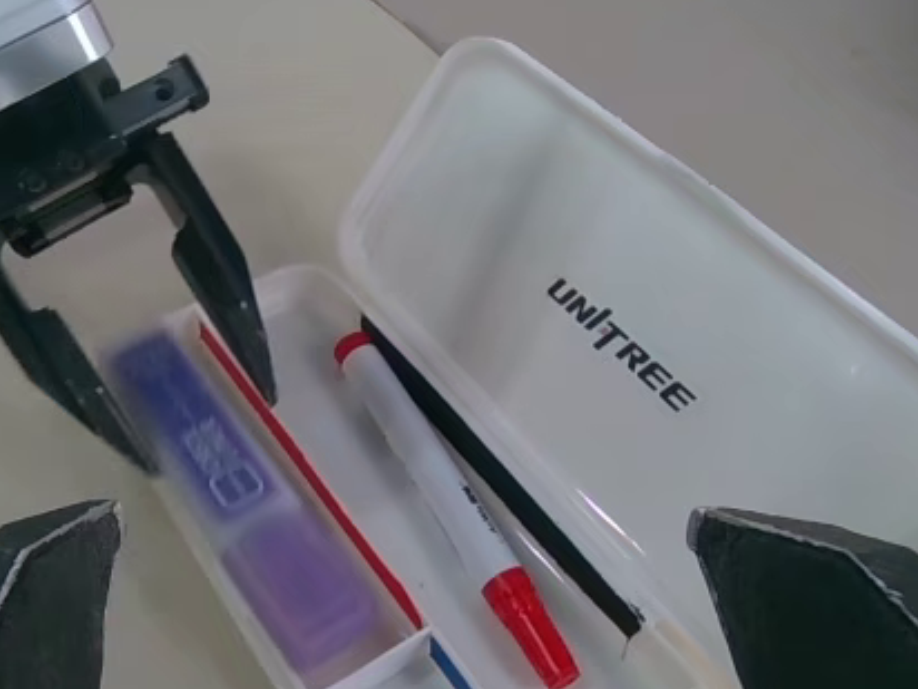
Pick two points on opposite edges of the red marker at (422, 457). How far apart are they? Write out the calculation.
Real size ~ 12.6 cm
Opposite edges: (344, 337), (569, 682)
Apparent size = sqrt((569 - 344)**2 + (682 - 337)**2) = 412 px
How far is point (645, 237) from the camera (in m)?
0.238
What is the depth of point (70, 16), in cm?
18.3
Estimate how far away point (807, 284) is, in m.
0.211
